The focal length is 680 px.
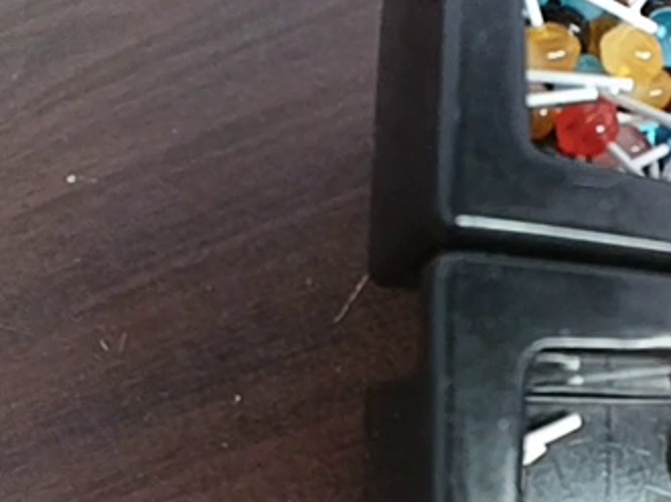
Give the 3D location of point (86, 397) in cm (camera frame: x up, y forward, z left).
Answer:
(-4.3, 19.8, 7.7)

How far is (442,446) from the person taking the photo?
2.45 inches

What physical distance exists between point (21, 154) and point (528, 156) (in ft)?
0.651

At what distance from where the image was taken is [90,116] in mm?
221

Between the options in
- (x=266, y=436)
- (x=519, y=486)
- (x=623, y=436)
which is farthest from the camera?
(x=266, y=436)

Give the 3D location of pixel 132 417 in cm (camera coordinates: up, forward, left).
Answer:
(-4.8, 19.6, 6.2)

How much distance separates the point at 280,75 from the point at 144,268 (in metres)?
0.076

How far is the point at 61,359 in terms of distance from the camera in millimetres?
201

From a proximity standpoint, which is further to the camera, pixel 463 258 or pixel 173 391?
pixel 173 391

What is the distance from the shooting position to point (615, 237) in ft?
0.221

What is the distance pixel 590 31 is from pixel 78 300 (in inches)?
6.50

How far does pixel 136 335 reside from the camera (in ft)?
0.664

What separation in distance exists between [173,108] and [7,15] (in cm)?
8.5

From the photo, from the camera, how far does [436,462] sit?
0.062 m

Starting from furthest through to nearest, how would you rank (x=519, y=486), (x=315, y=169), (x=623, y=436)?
(x=315, y=169) → (x=623, y=436) → (x=519, y=486)

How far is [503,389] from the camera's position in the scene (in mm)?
63

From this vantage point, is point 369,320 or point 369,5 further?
point 369,5

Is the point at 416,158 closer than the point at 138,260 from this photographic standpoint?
Yes

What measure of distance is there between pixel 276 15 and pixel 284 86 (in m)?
0.029

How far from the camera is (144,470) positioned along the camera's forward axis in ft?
0.630

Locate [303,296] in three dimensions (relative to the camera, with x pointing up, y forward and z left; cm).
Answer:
(-1.4, 20.5, 1.0)

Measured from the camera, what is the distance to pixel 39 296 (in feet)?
0.675

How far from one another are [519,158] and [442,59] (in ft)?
0.045
